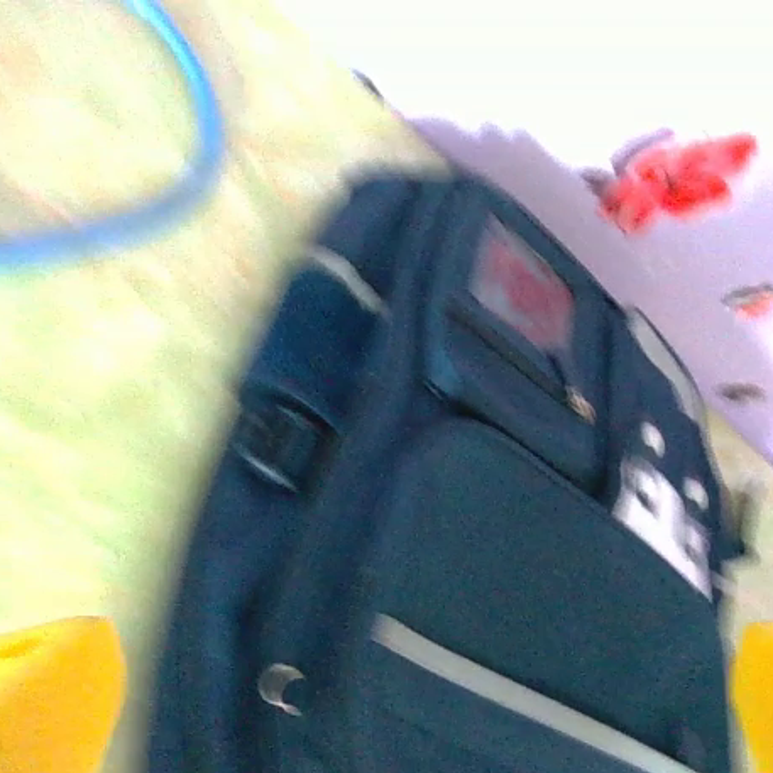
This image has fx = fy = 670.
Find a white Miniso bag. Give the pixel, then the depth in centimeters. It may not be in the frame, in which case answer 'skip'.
skip

